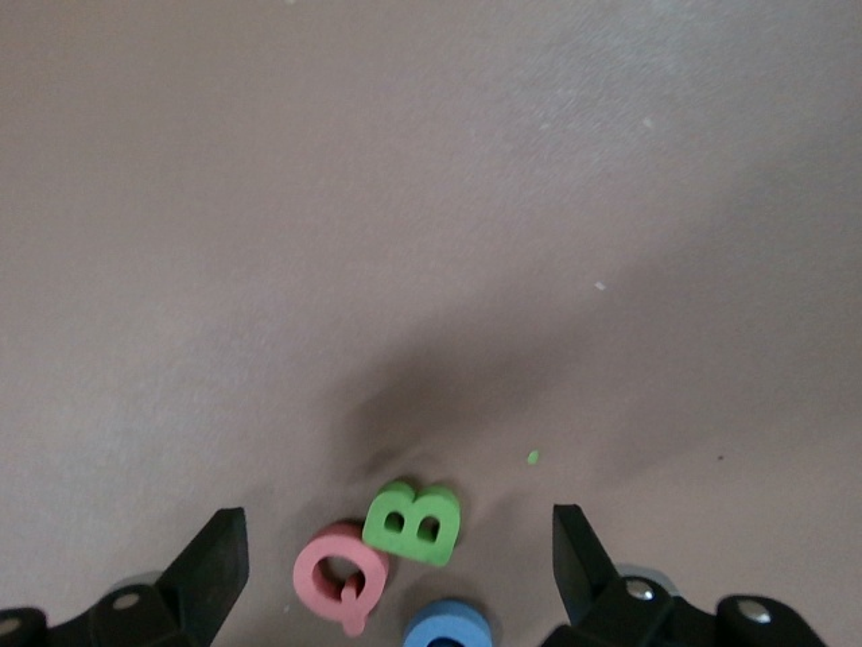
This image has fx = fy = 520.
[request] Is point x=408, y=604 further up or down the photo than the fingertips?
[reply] Down
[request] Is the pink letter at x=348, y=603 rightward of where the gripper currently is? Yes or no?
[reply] No
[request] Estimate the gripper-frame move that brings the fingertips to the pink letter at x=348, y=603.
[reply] Left 0.019 metres, then down 0.040 metres, then forward 0.014 metres
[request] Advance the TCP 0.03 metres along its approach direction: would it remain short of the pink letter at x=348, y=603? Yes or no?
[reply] No
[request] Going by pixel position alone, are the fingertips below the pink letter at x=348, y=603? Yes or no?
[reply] No
